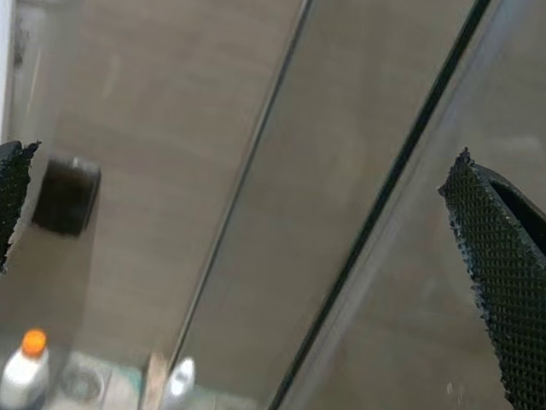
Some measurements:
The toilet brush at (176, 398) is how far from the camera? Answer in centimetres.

53.0cm

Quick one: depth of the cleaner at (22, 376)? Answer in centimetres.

70.2cm

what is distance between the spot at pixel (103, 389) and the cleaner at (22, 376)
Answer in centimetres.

34.4cm

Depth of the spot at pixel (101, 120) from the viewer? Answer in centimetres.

85.5cm

